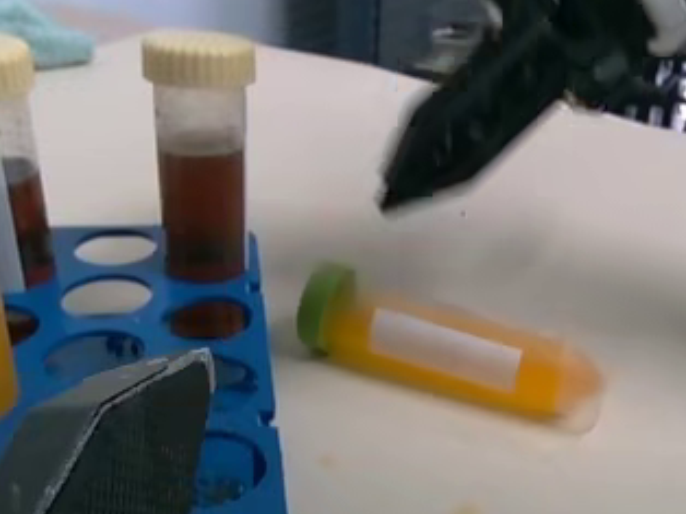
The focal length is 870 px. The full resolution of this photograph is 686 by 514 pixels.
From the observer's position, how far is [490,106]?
303mm

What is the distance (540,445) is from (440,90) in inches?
5.15

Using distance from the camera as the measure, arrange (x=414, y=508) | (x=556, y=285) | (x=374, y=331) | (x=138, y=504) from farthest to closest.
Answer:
(x=556, y=285), (x=374, y=331), (x=414, y=508), (x=138, y=504)

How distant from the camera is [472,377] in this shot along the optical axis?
0.305m

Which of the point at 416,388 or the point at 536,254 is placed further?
the point at 536,254

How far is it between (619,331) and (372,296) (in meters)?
0.111

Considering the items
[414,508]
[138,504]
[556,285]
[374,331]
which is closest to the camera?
[138,504]

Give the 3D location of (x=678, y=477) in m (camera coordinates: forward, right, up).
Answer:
(0.276, 0.112, -0.074)

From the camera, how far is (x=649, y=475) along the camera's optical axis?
277 millimetres

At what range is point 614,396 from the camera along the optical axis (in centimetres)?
31.5

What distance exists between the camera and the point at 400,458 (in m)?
0.283

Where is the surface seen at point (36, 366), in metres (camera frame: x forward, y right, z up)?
(0.253, -0.086, -0.031)

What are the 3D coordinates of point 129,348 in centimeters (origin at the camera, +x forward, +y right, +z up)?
(26.7, -6.3, -2.8)

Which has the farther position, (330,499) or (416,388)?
(416,388)

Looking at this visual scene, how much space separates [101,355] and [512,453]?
0.136 metres

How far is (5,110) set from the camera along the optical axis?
263 millimetres

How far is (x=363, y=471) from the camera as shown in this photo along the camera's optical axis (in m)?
0.277

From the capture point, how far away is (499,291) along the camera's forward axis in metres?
0.378

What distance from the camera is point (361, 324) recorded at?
0.318 meters

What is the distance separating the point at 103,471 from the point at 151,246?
26.6 cm

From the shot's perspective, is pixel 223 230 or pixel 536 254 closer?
pixel 223 230

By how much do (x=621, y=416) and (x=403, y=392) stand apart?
0.264 ft

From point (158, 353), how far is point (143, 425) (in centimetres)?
18.0
